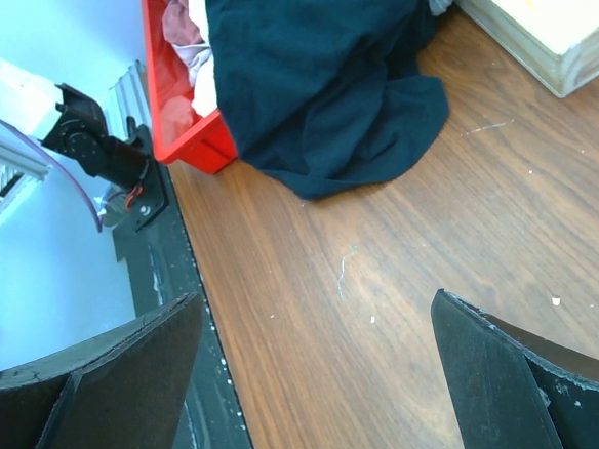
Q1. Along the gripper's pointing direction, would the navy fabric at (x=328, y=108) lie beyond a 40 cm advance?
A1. no

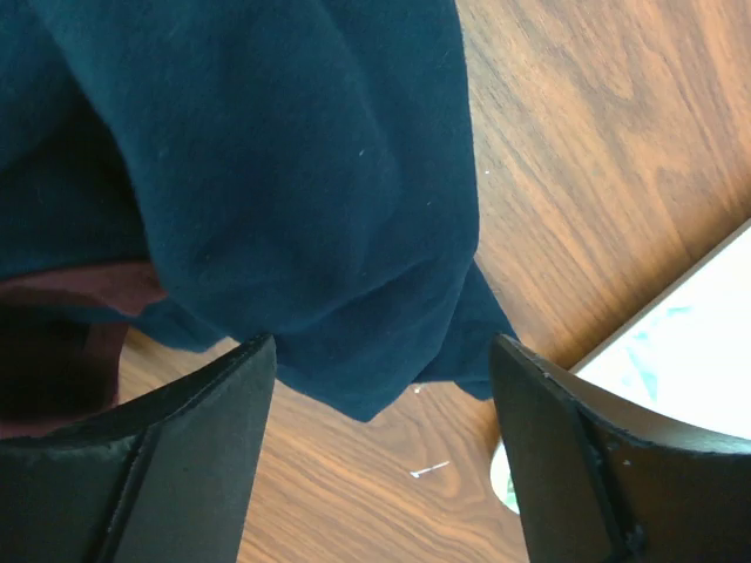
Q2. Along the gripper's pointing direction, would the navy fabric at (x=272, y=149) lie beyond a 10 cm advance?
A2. no

